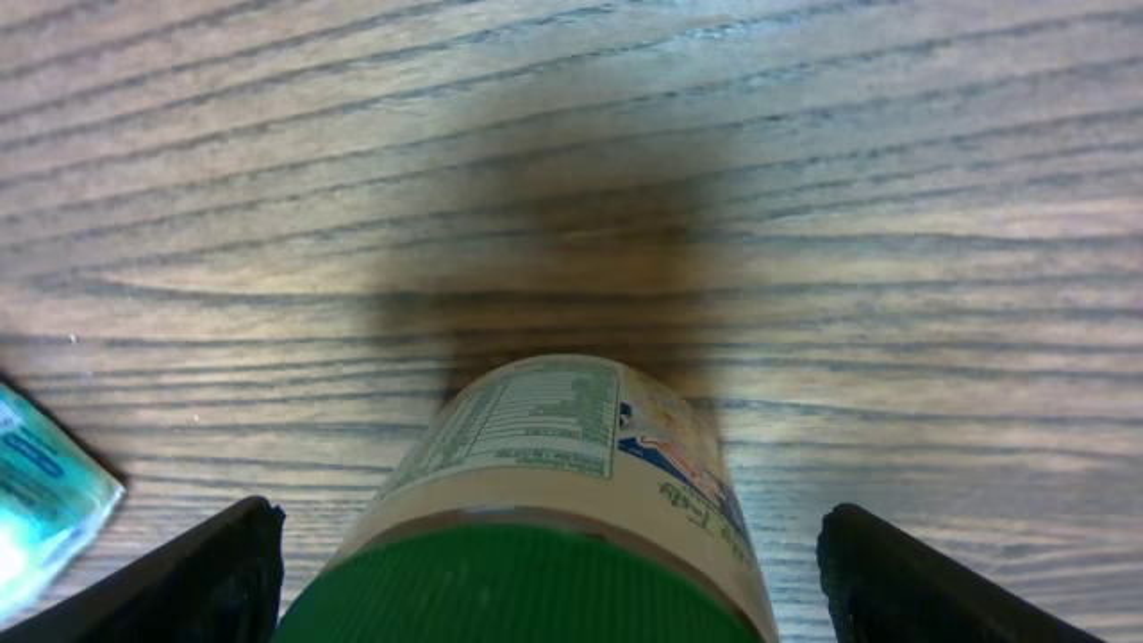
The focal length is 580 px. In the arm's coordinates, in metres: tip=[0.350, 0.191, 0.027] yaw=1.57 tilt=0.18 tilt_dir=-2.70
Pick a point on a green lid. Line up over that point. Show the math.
Green lid: at (502, 583)
Where the gripper would land: (578, 438)
Gap right in the picture ≈ -0.002 m
Gap up in the picture ≈ 0.021 m (as if seen from straight overhead; perspective puts the point's pixel below the landing spot)
Picture right, in the arm's axes = (cos(yaw), sin(yaw)) = (cos(1.57), sin(1.57)) = (0.001, 1.000)
Picture up, in the arm's axes = (-sin(yaw), cos(yaw)) = (-1.000, 0.001)
Move = gap right × picture right + gap up × picture up = -0.002 × (0.001, 1.000) + 0.021 × (-1.000, 0.001) = (-0.021, -0.002) m
Goal = tip + move = (0.350, 0.191) + (-0.021, -0.002) = (0.329, 0.189) m
Length of the move = √((-0.021)² + (-0.002)²) = 0.021 m
Lined up already (within 0.02 m)? 0.021 ≥ 0.02, so no
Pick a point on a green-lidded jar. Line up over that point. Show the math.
Green-lidded jar: at (549, 529)
Where the gripper would land: (578, 438)
Gap right in the picture ≈ 0.001 m
Gap up in the picture ≈ 0.021 m (as if seen from straight overhead; perspective puts the point's pixel below the landing spot)
Picture right, in the arm's axes = (cos(yaw), sin(yaw)) = (cos(1.57), sin(1.57)) = (0.001, 1.000)
Picture up, in the arm's axes = (-sin(yaw), cos(yaw)) = (-1.000, 0.001)
Move = gap right × picture right + gap up × picture up = 0.001 × (0.001, 1.000) + 0.021 × (-1.000, 0.001) = (-0.021, 0.001) m
Goal = tip + move = (0.350, 0.191) + (-0.021, 0.001) = (0.329, 0.192) m
Length of the move = √((-0.021)² + 0.001²) = 0.021 m
Lined up already (within 0.02 m)? 0.021 ≥ 0.02, so no
